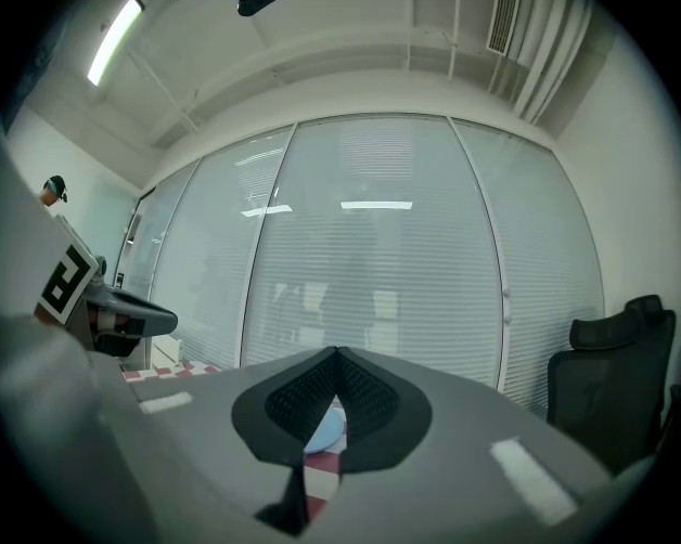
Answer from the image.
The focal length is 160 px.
Q: At what distance from the camera does the surface at x=408, y=203 appear?
A: Approx. 62.7 centimeters
Q: At what distance from the camera does the surface at x=477, y=266 appear?
A: Approx. 52.1 centimeters
Q: At what distance from the camera does the surface at x=453, y=132 appear?
A: Approx. 67.8 centimeters
Q: At what distance from the camera does the surface at x=420, y=231 appear?
A: Approx. 59.3 centimeters
Q: At what distance from the camera does the surface at x=208, y=277 appear?
A: Approx. 73.6 centimeters
Q: At what distance from the camera does the surface at x=423, y=363 appear?
A: Approx. 49.1 centimeters
